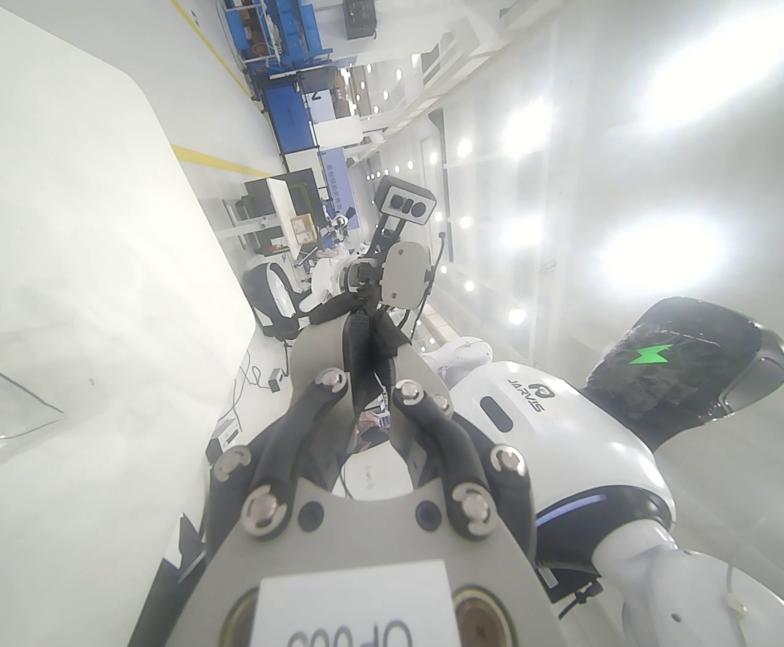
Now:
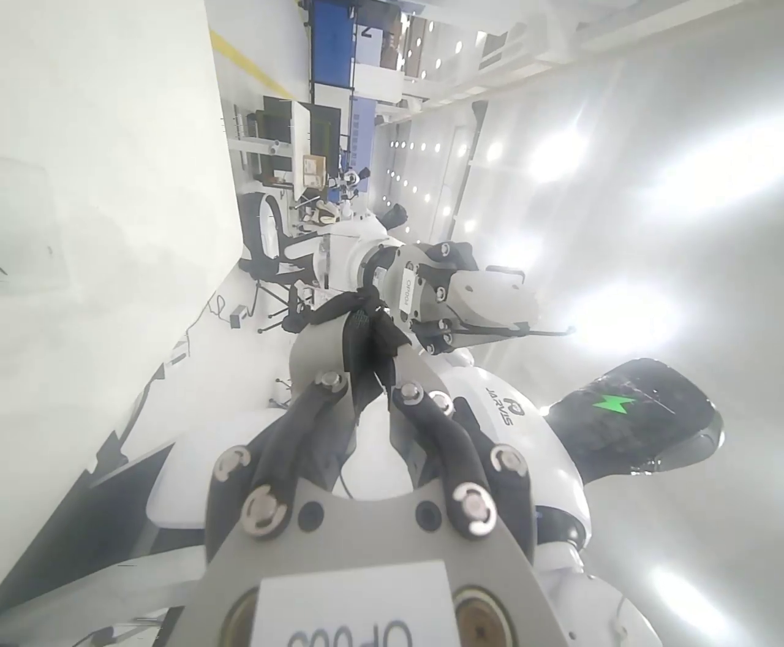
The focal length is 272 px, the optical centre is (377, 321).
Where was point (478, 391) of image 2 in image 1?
[500, 385]
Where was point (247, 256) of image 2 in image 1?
[268, 322]
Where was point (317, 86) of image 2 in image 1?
[287, 156]
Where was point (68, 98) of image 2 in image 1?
[82, 260]
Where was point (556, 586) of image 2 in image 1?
[649, 567]
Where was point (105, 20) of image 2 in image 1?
[96, 191]
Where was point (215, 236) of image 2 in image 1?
[227, 319]
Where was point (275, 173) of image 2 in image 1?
[272, 242]
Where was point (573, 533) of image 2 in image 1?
[653, 508]
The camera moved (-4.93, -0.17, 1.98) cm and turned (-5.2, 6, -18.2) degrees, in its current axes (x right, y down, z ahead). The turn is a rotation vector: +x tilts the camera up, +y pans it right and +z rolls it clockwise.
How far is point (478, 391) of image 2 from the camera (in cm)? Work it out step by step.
In image 1: (500, 385)
Lens distortion: small
With the camera's turn undone = (500, 385) rotated by (5.2, -6, 18.2) degrees = (445, 387)
Shift in x = 445 - 478 = -33 px
Pixels from centre = 445 - 377 = 68 px
Depth = (focal length * move right - pixels from centre * move ahead) / shift = (272 * (-4.93) - 68 * 1.98) / (-33) = (-1340.96 - 134.64) / (-33) = -1475.6 / (-33) = 44.7 cm
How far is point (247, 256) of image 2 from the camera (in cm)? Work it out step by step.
In image 1: (268, 322)
Lens distortion: small
With the camera's turn undone = (268, 322) rotated by (5.2, -6, 18.2) degrees = (242, 256)
Shift in x = 242 - 247 = -5 px, too small to triangulate
Depth ≈ 246.8 cm
